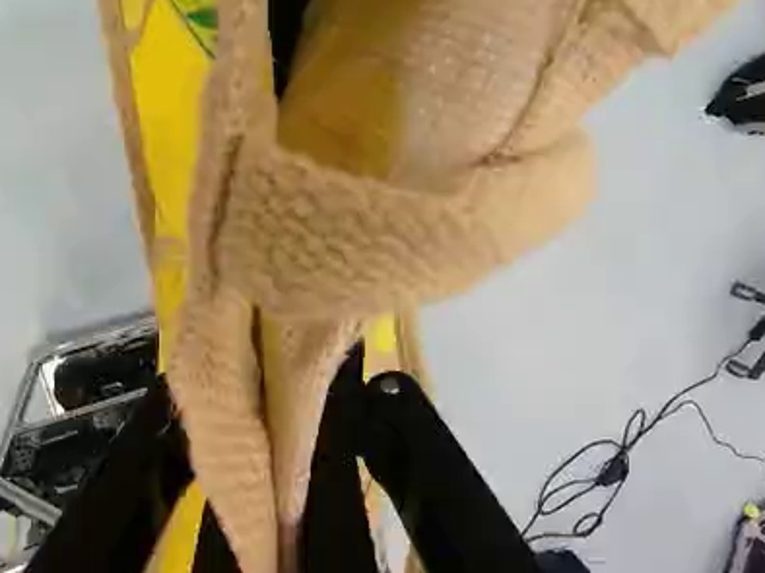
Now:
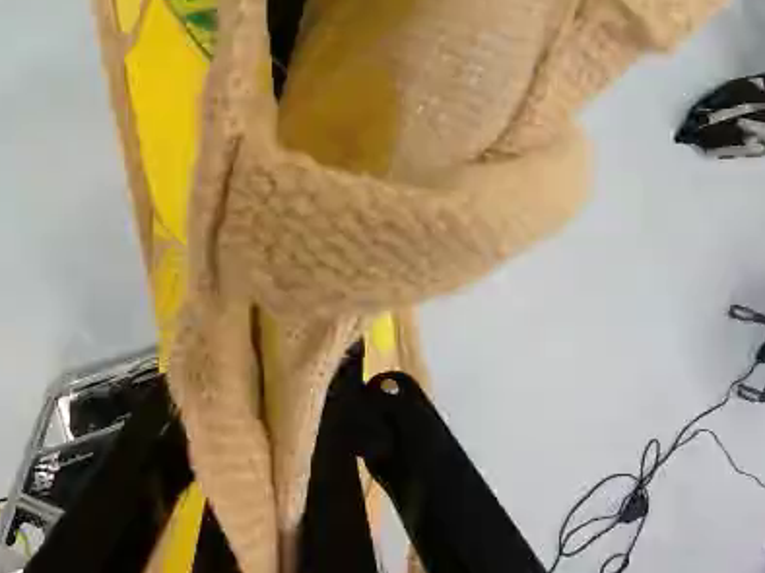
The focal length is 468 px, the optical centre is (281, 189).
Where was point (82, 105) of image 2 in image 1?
[65, 44]
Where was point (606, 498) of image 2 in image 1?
[588, 462]
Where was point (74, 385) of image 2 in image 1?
[59, 350]
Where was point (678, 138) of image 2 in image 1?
[709, 111]
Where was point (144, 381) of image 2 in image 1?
[135, 349]
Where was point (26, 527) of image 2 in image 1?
[4, 516]
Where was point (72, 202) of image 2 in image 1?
[55, 155]
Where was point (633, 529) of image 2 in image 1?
[610, 491]
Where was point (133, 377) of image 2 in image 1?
[123, 344]
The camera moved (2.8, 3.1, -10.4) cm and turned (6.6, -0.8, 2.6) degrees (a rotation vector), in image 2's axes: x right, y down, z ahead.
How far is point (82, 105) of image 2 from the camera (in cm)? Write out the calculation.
Same point in image 1: (65, 44)
Lens distortion: small
With the camera's turn undone = (65, 44) rotated by (-6.6, 0.8, -2.6) degrees = (74, 111)
Disparity in x = 74 − 82 = -8 px, too small to triangulate
Estimated depth ≈ 104.2 cm
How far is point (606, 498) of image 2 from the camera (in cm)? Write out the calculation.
Same point in image 1: (588, 462)
Lens distortion: small
With the camera's turn undone = (588, 462) rotated by (-6.6, 0.8, -2.6) degrees = (636, 527)
Disparity in x = 636 − 606 = 30 px
Pixels from centre = 636 − 281 = 355 px
Depth = (focal length × move right − pixels from centre × move ahead) ÷ disparity = (468 × 2.8 − 355 × (-10.4)) ÷ 30 = (1310.4 − (-3692)) ÷ 30 = 5002.4 ÷ 30 = 166.7 cm
